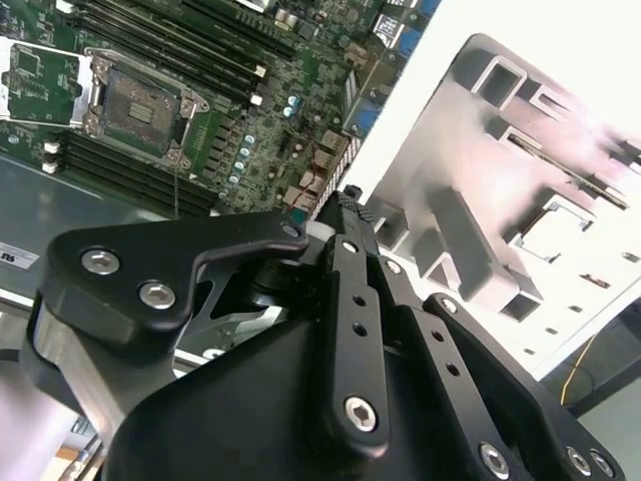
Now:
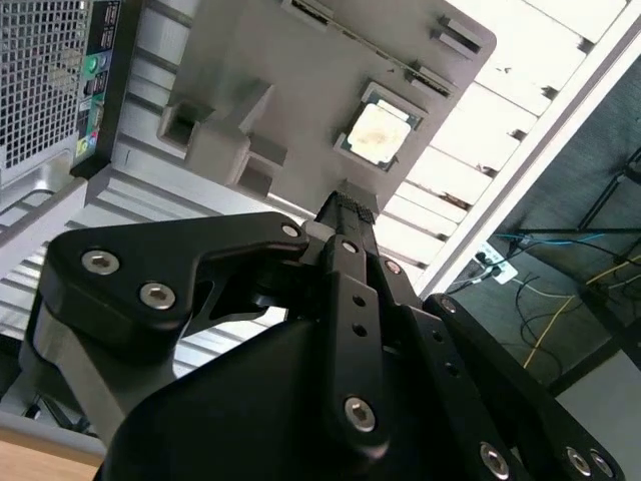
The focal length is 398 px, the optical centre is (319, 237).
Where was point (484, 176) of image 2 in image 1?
[628, 263]
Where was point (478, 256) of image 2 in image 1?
hidden
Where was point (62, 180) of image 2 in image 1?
hidden
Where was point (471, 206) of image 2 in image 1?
[609, 286]
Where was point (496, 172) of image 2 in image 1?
[639, 259]
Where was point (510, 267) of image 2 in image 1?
hidden
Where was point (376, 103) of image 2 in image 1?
[555, 210]
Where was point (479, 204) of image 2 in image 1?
[618, 285]
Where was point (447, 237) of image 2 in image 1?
[580, 309]
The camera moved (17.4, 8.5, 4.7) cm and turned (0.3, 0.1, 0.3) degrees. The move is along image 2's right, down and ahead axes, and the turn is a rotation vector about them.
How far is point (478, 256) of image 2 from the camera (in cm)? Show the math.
In image 1: hidden, so can't triangulate
Estimated depth ≈ 136.7 cm
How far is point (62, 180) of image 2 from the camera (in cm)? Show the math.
In image 1: hidden, so can't triangulate
Estimated depth ≈ 32.0 cm
